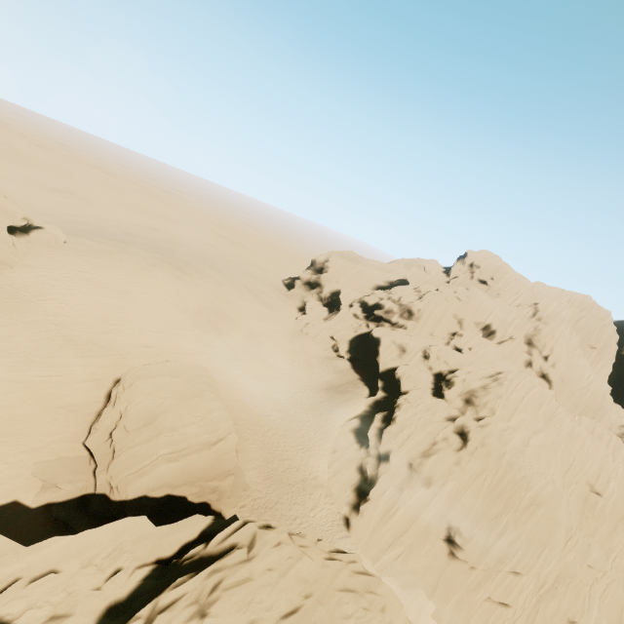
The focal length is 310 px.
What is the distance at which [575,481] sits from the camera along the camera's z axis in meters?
31.8

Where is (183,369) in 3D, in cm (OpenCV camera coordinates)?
(-957, 426, 2328)

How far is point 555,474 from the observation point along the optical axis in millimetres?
27984

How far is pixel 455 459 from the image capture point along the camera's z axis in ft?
83.1

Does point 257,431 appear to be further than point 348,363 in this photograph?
No

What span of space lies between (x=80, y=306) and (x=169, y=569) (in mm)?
25225

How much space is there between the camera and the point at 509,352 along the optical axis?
46406 mm

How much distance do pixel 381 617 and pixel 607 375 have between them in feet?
209

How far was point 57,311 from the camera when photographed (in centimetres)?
2564

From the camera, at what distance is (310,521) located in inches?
903

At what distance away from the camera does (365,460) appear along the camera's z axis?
28484 millimetres

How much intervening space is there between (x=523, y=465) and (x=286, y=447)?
19.6 metres

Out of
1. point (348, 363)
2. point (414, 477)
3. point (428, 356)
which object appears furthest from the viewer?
point (348, 363)

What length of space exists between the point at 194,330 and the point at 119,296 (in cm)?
787

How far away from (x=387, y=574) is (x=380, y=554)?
127 centimetres

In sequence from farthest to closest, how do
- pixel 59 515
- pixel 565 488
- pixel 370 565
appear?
pixel 565 488, pixel 370 565, pixel 59 515

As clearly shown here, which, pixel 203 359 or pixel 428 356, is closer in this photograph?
pixel 203 359

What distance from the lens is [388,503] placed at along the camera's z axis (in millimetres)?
23578

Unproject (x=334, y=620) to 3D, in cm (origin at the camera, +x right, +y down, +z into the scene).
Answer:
(64, 862, 871)

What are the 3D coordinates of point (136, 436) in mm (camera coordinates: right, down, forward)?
(-10456, 7427, 18641)

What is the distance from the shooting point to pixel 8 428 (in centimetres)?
1806

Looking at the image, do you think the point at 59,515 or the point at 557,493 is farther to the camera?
the point at 557,493

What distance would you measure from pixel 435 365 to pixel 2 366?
4063cm
